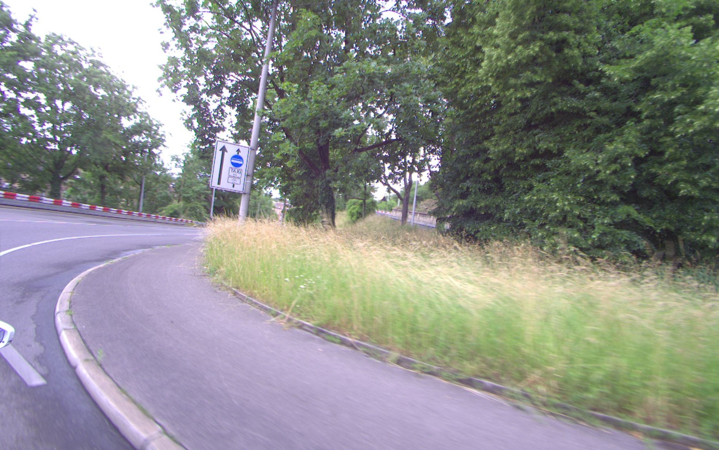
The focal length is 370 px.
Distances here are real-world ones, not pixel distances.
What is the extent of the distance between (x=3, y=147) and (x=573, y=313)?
33.0 m

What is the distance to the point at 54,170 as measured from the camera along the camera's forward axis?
30.7 meters

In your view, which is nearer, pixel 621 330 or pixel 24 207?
pixel 621 330

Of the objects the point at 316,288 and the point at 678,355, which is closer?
the point at 678,355

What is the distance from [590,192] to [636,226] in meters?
1.53

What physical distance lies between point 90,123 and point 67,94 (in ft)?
12.4

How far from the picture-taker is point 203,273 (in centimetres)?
890

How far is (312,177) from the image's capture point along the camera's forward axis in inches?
937

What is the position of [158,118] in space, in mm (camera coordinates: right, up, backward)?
(-21126, 11683, -38439)

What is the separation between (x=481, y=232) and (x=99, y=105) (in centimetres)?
3405

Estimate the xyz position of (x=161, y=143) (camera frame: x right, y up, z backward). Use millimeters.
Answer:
(-20616, 9056, -38082)

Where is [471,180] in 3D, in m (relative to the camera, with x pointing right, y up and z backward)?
(4.10, 1.96, -13.77)

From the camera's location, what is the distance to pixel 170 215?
50655 mm

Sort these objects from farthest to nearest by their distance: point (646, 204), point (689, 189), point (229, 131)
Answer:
point (229, 131)
point (646, 204)
point (689, 189)

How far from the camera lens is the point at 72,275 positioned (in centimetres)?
758

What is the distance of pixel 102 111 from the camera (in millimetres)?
30682

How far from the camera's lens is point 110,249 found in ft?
40.3

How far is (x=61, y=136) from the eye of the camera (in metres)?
29.3

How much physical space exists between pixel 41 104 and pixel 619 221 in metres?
40.2

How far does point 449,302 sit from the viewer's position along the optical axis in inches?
190

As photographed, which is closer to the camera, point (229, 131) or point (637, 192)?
point (637, 192)

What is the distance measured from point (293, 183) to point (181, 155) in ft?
135

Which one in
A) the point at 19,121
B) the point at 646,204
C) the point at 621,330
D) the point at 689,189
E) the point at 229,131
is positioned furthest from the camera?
the point at 19,121
